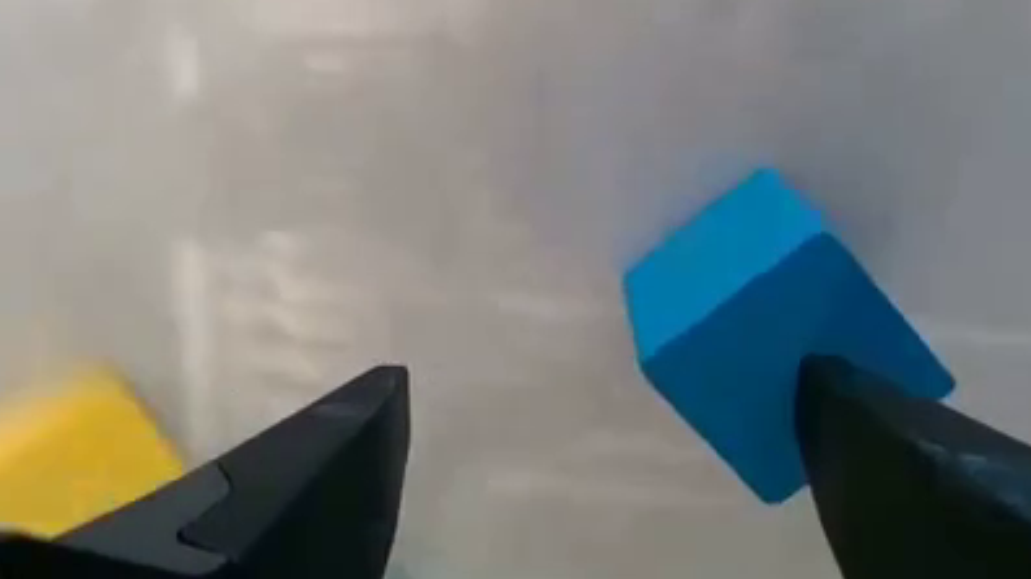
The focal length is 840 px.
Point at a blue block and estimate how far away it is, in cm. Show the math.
Pixel: (757, 294)
Endpoints: (683, 417), (862, 271)
Size in pixels = sqrt((862 - 683)**2 + (417 - 271)**2) = 231 px
Actual size ~ 2.9 cm
Distance = focal length * actual size / size in pixels = 840 * 2.9 / 231 = 10.5 cm
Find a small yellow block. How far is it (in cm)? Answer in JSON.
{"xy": [63, 453], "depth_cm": 13.7}
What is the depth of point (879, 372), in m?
0.105
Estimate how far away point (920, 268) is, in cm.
12.7
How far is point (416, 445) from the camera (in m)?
0.146
